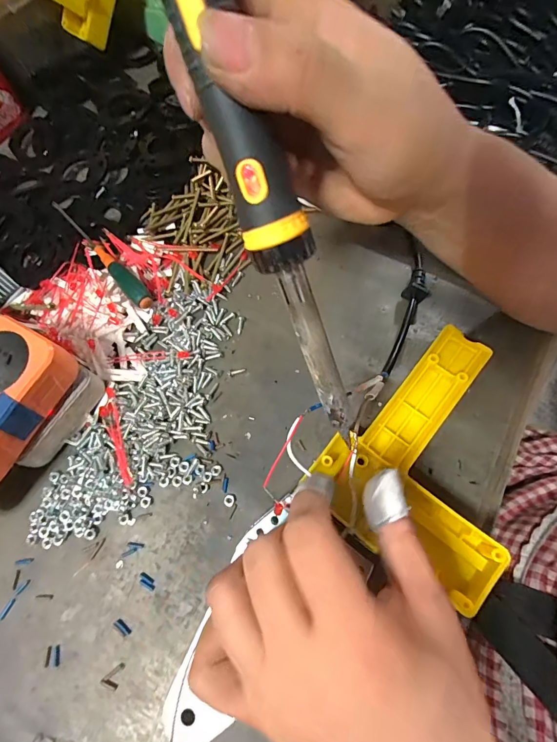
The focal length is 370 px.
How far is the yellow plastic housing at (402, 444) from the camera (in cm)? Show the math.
Edge pixels: (476, 342), (339, 522)
Actual span across the line of sight ≈ 14.4 cm
Apparent span = √((476 − 339)² + (522 − 342)²) = 226 px
Distance = focal length × actual span / apparent span = 370 × 14.4 / 226 = 23.6 cm
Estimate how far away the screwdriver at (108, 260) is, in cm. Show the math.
Edge pixels: (54, 202), (147, 308)
Actual span across the line of sight ≈ 12.1 cm
Apparent span = √((147 − 54)² + (308 − 202)²) = 141 px
Distance = focal length × actual span / apparent span = 370 × 12.1 / 141 = 31.8 cm
